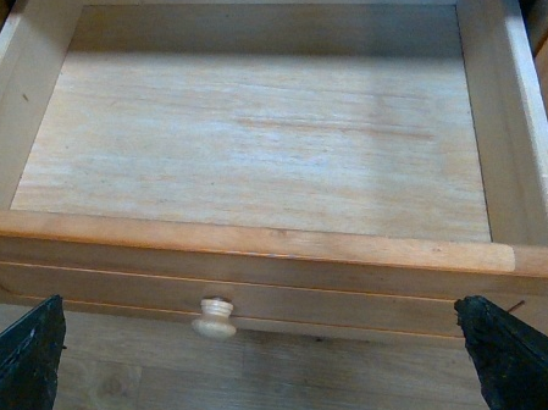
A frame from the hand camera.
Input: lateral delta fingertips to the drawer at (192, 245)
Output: 0.018 m left
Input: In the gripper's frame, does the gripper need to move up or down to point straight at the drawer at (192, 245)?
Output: down
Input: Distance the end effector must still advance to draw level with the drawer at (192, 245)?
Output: 0.097 m
